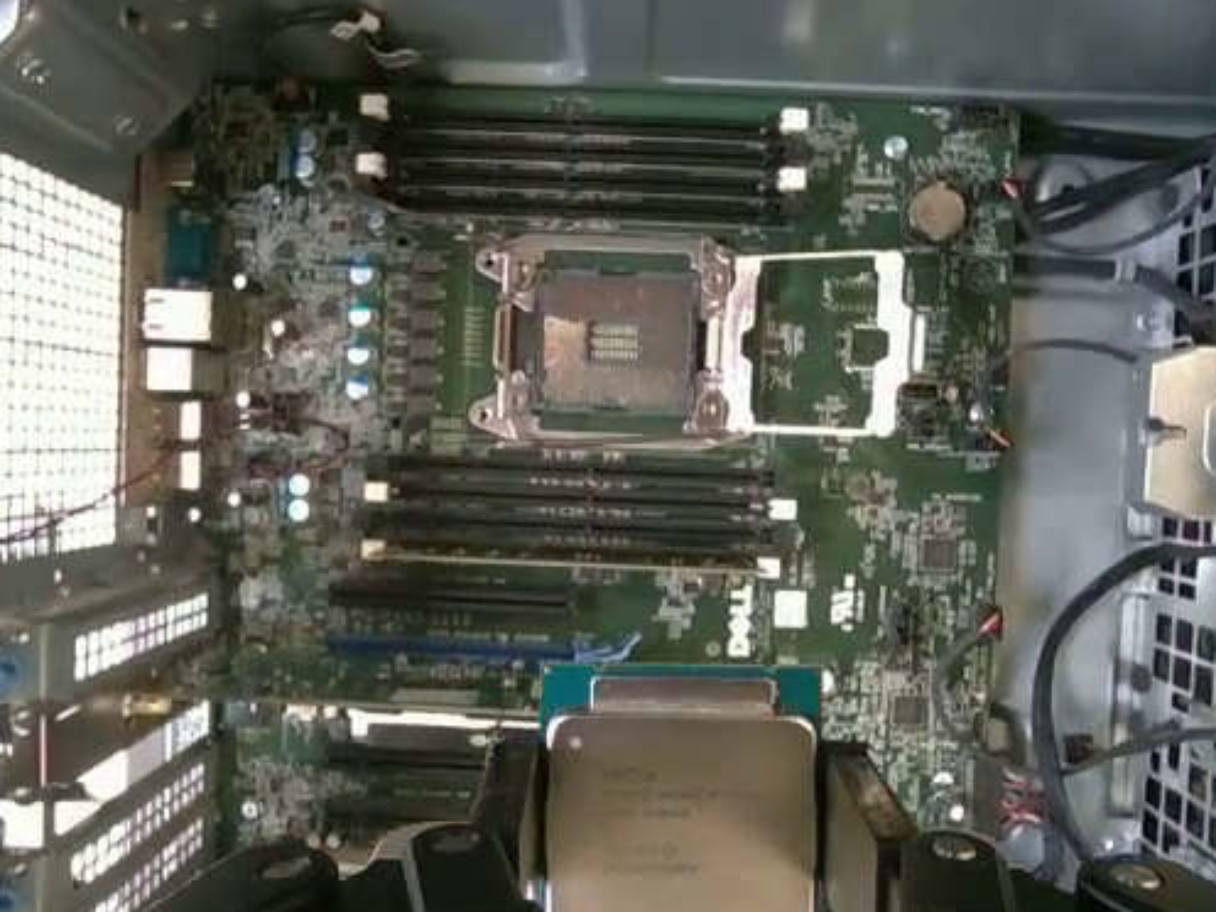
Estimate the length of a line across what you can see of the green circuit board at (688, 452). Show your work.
True span ≈ 28.9 cm
Endpoints: (213, 436), (999, 464)
Span in the image = √((999 - 213)² + (464 - 436)²) = 786 px
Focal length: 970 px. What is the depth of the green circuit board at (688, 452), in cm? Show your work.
Distance from the camera = focal length × true span / span in the image = 970 × 28.9 / 786 = 35.7 cm
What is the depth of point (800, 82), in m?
0.341
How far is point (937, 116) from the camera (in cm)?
35.0
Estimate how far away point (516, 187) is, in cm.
35.2
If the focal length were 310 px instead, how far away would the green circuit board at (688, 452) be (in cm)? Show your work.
Distance from the camera = focal length × true span / span in the image = 310 × 28.9 / 786 = 11.4 cm
